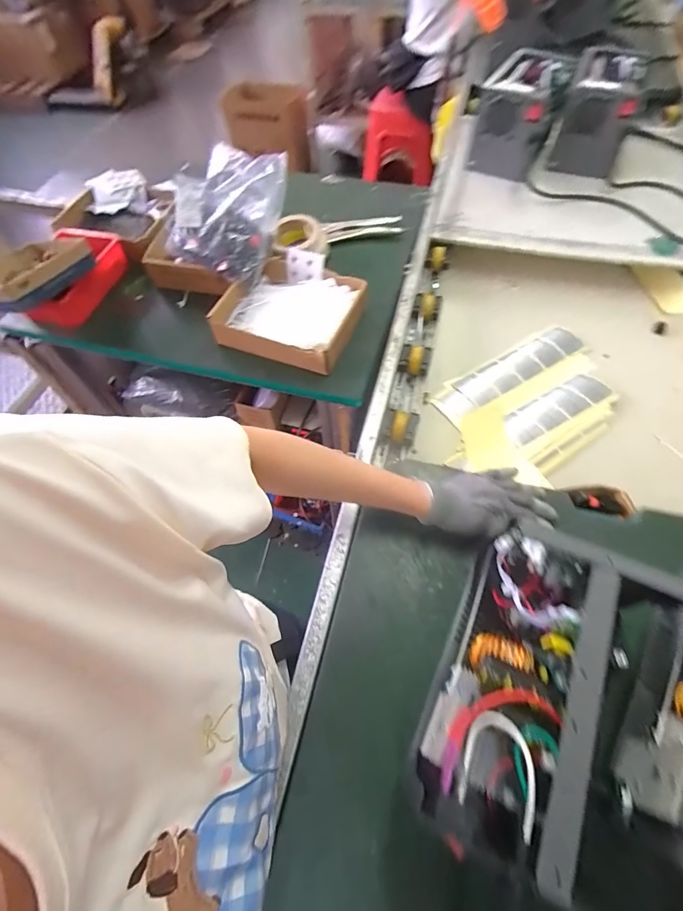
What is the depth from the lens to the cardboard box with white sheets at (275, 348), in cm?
68.4
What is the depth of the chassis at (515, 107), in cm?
96.2
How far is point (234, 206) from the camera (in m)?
0.639
